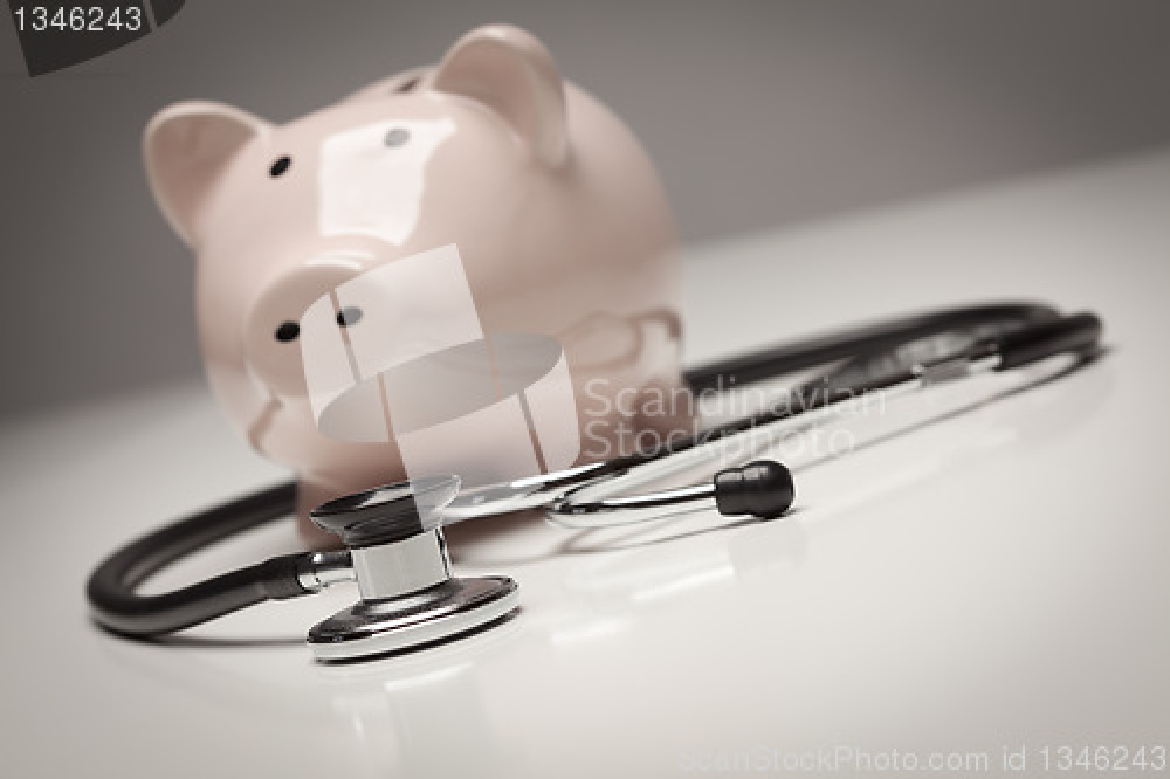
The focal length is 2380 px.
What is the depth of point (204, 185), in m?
0.58
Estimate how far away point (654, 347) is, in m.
0.58
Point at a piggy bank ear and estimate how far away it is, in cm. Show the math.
Position in the image: (193, 157)
Opposite edges: (167, 218), (218, 104)
Size in pixels = sqrt((218 - 167)^2 + (218 - 104)^2) = 125 px
Physical size: about 3.1 cm
Depth = focal length * physical size / size in pixels = 2380 * 3.1 / 125 = 59.0 cm
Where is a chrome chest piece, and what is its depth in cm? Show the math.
Position in the image: (403, 574)
Opposite edges: (391, 485), (415, 646)
Size in pixels = sqrt((415 - 391)^2 + (646 - 485)^2) = 163 px
Physical size: about 3.3 cm
Depth = focal length * physical size / size in pixels = 2380 * 3.3 / 163 = 48.2 cm
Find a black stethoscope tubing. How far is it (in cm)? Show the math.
Position in the image: (277, 501)
Opposite edges: (94, 600), (1091, 319)
Size in pixels = sqrt((1091 - 94)^2 + (600 - 319)^2) = 1036 px
Physical size: about 26.4 cm
Depth = focal length * physical size / size in pixels = 2380 * 26.4 / 1036 = 60.6 cm
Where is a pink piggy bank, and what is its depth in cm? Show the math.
Position in the image: (417, 200)
Opposite edges: (174, 228), (675, 256)
Size in pixels = sqrt((675 - 174)^2 + (256 - 228)^2) = 502 px
Physical size: about 11.6 cm
Depth = focal length * physical size / size in pixels = 2380 * 11.6 / 502 = 55.0 cm
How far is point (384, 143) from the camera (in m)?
0.54
